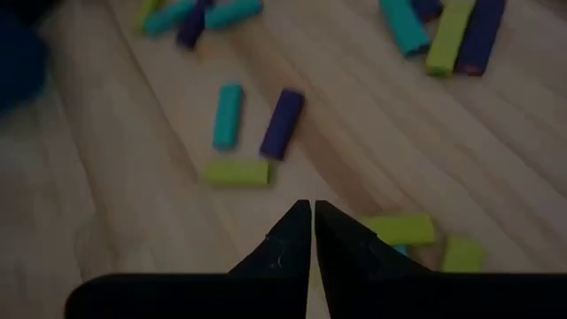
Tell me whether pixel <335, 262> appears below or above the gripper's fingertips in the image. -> Below
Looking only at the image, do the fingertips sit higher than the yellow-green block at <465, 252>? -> Yes
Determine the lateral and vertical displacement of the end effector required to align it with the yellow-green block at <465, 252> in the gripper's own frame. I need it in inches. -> Right 5 inches, then down 3 inches
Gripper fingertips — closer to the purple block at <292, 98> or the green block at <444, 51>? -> The purple block
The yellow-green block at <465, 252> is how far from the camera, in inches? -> About 9 inches
